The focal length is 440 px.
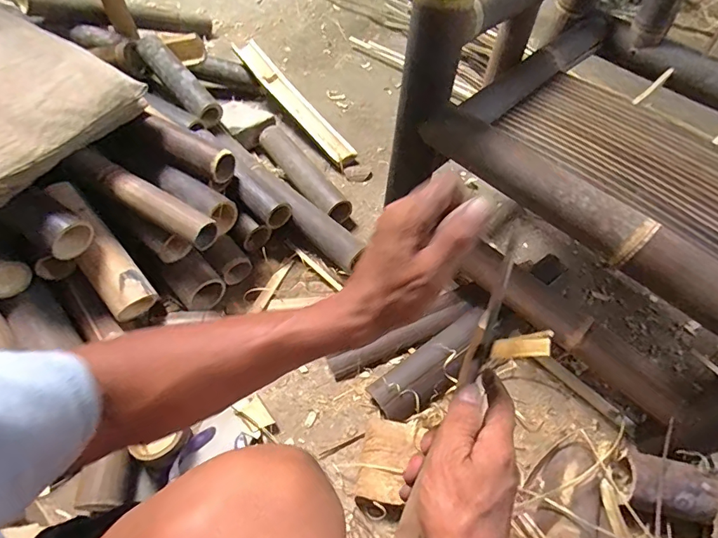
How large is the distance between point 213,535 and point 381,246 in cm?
20.0

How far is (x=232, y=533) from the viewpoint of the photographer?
0.689ft

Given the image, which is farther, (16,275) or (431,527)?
(16,275)

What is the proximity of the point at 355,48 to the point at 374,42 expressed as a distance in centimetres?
7.4

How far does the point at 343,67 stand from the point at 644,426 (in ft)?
3.75

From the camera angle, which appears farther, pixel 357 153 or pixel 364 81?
pixel 364 81

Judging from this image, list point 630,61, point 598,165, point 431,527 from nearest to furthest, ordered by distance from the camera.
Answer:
1. point 431,527
2. point 598,165
3. point 630,61

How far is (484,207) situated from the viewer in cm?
29.2

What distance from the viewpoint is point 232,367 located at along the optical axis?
1.101 feet

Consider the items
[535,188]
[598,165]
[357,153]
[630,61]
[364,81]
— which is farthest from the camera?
[364,81]

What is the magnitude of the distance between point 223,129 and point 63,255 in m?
0.48

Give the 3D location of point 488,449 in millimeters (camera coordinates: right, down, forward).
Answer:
(90, 126, 309)

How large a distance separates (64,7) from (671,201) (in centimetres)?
133.4

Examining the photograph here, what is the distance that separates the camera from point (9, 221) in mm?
680

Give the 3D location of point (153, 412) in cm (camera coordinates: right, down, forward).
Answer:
(-15.4, 10.7, 33.2)

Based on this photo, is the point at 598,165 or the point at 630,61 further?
the point at 630,61

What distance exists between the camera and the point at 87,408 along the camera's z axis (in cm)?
29.8

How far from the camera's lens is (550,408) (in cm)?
75.0

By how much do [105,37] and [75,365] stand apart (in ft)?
3.57

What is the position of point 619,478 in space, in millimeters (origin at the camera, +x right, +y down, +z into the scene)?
(390, 314, 664)

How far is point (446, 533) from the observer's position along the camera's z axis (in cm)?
28.0

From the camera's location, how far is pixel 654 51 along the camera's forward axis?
787mm

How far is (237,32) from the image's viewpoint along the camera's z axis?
1.37m
